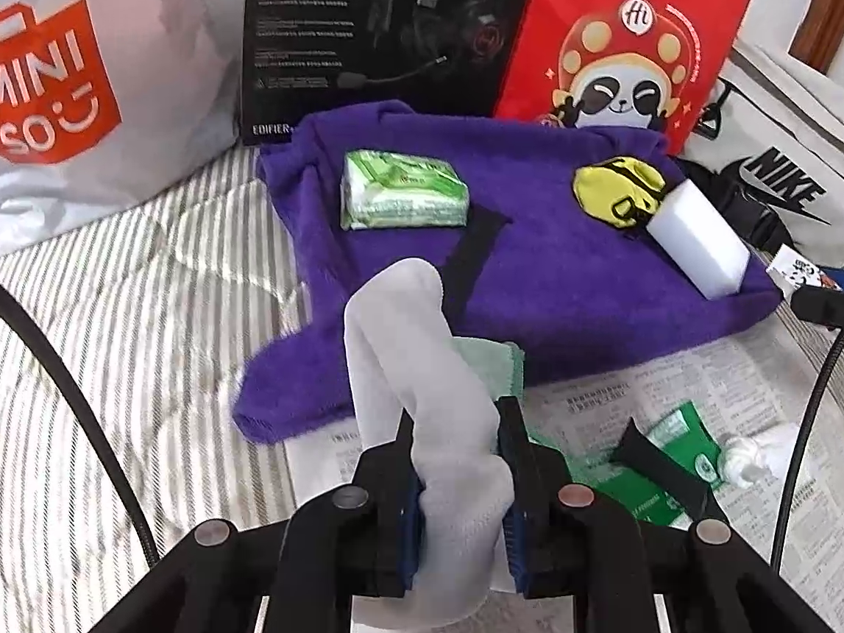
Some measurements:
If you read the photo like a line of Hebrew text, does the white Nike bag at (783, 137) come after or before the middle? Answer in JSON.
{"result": "before"}
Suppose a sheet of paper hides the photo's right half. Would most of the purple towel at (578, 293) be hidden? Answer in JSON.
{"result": "yes"}
